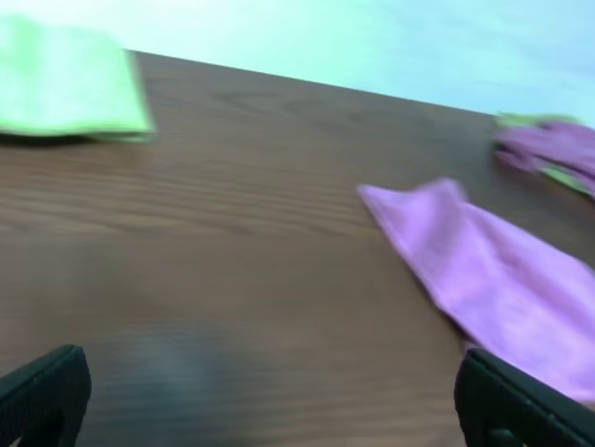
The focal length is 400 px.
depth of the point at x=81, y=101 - 33.6 cm
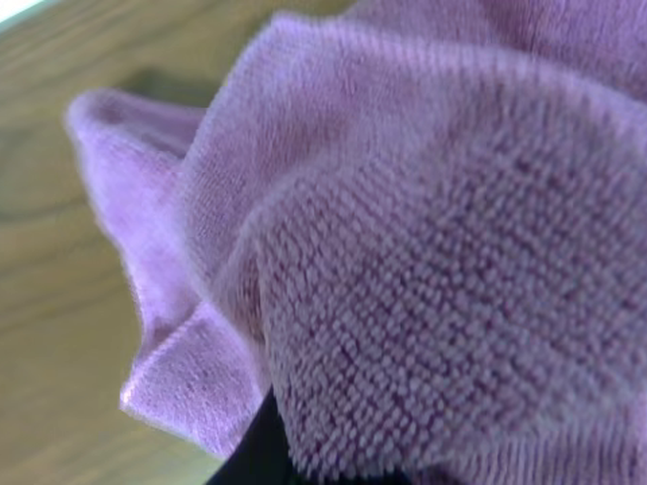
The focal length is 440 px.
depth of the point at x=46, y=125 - 21.5 cm
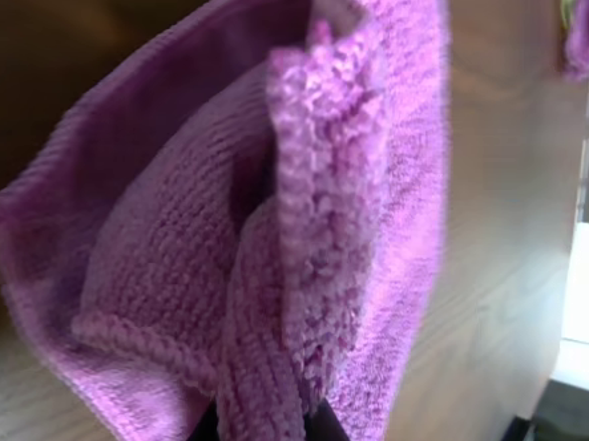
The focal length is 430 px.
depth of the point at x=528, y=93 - 42.7 cm
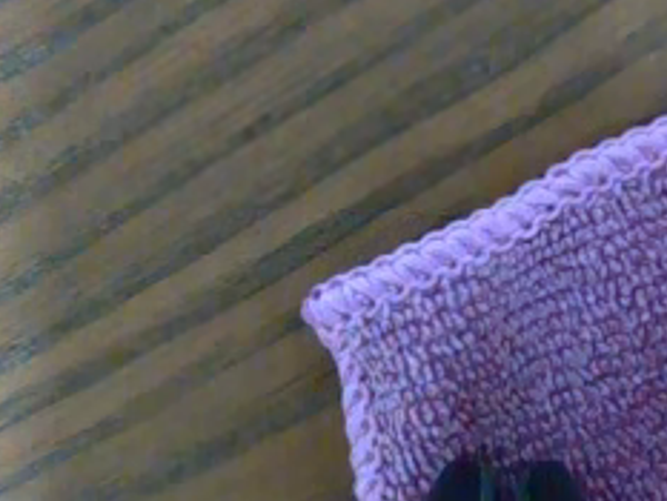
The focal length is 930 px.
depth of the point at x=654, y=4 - 9.0 cm
